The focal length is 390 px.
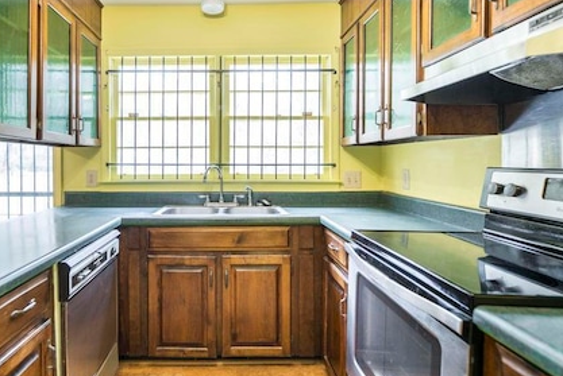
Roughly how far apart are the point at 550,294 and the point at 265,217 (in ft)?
4.64

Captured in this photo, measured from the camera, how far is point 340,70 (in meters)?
2.73

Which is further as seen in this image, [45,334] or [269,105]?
[269,105]

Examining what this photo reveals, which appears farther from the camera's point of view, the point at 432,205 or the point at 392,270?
the point at 432,205

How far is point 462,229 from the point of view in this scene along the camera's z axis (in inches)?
77.4

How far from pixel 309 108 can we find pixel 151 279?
157cm

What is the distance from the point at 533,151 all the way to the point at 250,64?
5.85 feet

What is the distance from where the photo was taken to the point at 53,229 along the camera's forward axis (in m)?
1.70

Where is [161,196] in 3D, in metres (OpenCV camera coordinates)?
(-0.85, 0.05, 2.64)

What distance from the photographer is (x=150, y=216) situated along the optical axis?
2.14 metres

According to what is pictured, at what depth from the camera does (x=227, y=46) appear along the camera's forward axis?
8.70 ft

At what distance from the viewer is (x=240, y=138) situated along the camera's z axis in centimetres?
277

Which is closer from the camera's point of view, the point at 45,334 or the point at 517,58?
the point at 517,58

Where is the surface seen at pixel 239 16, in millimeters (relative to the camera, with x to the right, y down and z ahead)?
(-299, -1214, 2640)

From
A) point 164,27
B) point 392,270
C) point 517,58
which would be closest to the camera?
point 517,58

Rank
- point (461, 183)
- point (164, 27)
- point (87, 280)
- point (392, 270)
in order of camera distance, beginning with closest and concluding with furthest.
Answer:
point (392, 270)
point (87, 280)
point (461, 183)
point (164, 27)

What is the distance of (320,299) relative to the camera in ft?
7.54

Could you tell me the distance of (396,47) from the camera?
1888 millimetres

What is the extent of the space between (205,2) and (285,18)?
59cm

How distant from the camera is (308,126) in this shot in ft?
9.28

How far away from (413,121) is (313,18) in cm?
140

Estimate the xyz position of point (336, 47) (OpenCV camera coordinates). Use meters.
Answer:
(0.38, -1.00, 2.75)

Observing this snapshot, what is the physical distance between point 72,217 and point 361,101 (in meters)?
1.78
